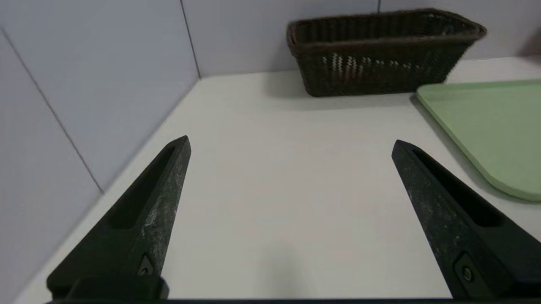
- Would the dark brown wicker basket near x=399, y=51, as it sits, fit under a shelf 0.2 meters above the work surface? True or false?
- True
